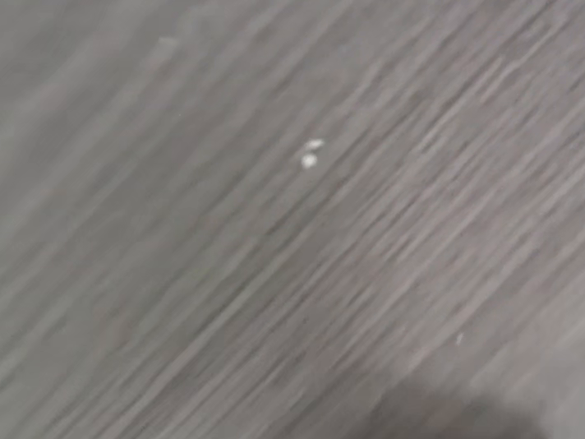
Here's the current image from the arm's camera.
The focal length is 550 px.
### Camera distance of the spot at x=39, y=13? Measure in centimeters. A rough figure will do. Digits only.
11

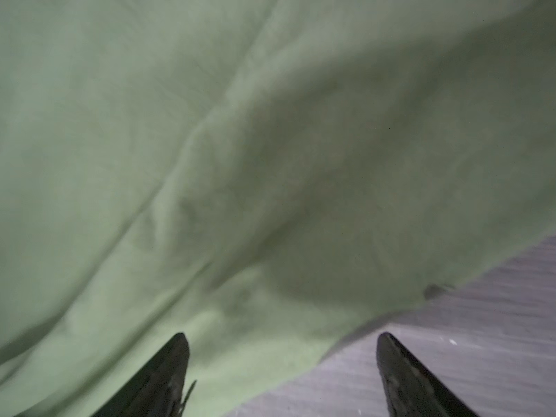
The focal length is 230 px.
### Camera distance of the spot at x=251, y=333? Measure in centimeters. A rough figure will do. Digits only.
12

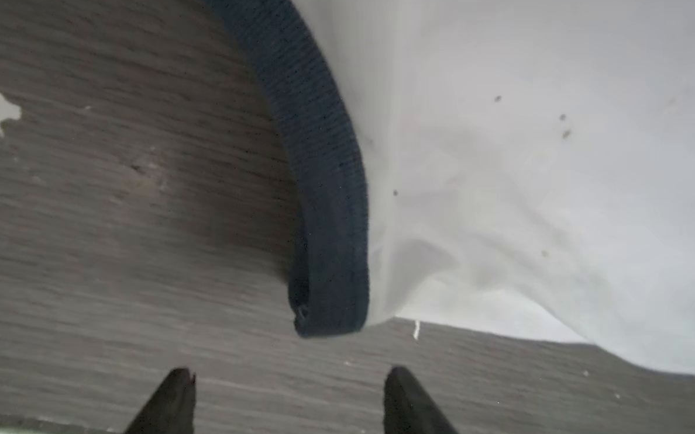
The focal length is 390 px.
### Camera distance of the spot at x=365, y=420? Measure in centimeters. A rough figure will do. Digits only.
16

